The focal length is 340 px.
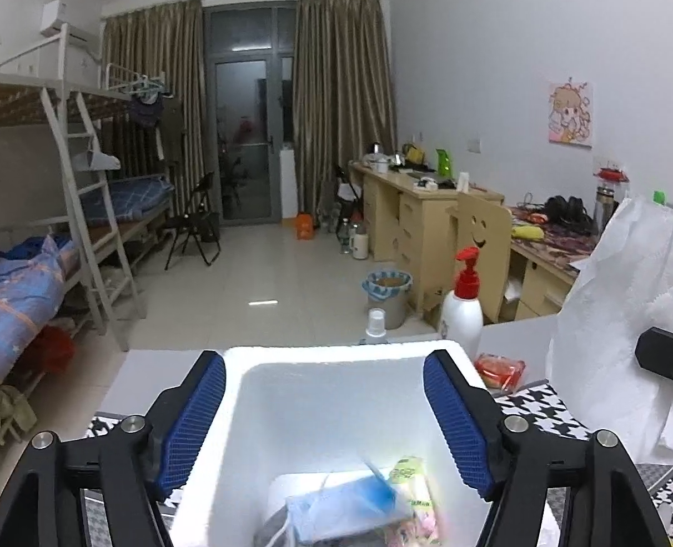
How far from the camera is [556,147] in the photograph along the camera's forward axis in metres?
1.353

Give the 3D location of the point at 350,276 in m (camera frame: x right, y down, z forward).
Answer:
(0.106, 0.026, 2.559)

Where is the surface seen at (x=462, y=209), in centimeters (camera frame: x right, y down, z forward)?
(50.9, -25.3, 129.4)

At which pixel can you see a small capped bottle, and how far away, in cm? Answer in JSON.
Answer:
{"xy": [377, 325], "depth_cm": 36.1}

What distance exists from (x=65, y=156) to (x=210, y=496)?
5.736 feet

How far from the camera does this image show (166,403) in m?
0.081

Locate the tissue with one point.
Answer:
(621, 300)

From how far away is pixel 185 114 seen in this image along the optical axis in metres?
3.123

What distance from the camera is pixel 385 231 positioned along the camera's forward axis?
8.783 feet

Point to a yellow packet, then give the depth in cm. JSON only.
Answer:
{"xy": [410, 478], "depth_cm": 24.7}

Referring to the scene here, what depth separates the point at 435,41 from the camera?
7.620 feet

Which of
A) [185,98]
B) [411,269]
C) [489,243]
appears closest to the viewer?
[489,243]

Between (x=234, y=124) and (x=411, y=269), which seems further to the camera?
(x=234, y=124)

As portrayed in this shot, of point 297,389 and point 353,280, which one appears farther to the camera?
point 353,280

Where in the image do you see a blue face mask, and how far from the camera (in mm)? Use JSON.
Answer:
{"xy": [349, 506], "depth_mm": 203}

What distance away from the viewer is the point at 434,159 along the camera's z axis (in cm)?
276.1

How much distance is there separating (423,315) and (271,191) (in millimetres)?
2496

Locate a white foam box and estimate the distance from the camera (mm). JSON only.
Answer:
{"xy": [338, 356], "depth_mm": 236}

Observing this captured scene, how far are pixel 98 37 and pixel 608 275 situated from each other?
4.556 m

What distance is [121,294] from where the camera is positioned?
7.211 feet

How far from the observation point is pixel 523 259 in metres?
1.102

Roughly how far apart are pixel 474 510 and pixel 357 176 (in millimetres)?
3343
